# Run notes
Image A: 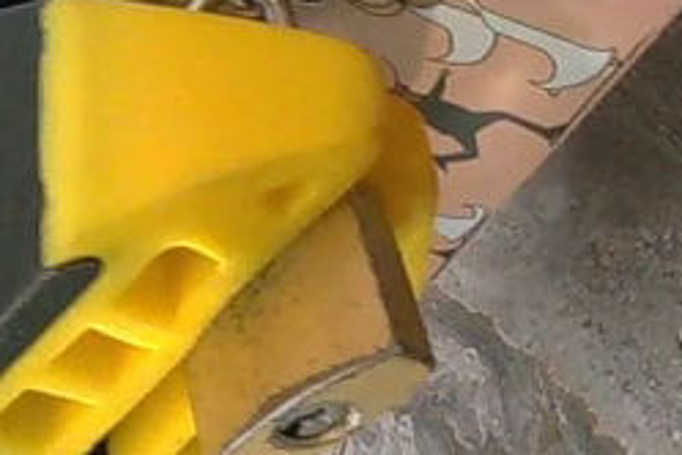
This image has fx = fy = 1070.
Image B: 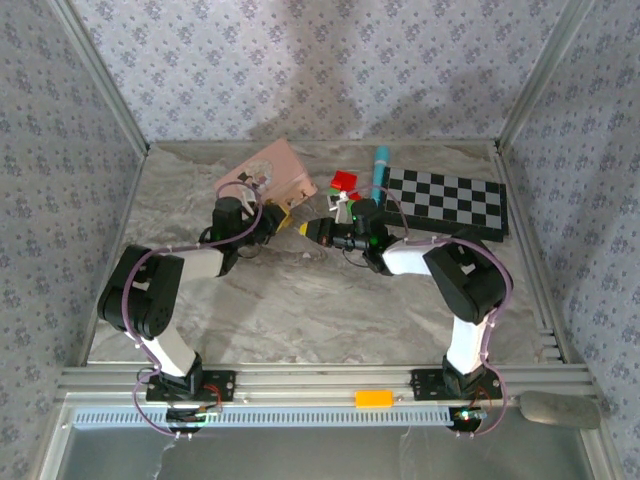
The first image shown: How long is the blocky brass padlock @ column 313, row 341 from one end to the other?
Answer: That's around 30 millimetres.
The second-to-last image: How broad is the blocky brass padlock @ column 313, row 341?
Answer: 21 millimetres wide.
